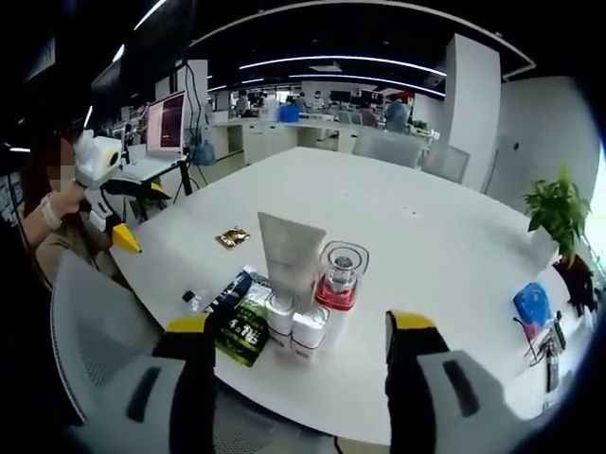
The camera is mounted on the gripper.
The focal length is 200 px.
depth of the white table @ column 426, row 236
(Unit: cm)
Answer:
44.8 centimeters.
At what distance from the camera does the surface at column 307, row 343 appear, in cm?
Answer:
16.6 centimeters.
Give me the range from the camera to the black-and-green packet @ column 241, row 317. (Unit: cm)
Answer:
26.9 centimeters.
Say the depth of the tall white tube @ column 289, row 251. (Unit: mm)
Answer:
167 millimeters.
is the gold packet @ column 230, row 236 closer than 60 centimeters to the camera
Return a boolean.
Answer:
True
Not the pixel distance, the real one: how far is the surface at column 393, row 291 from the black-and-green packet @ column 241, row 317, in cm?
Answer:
25.7 centimeters.
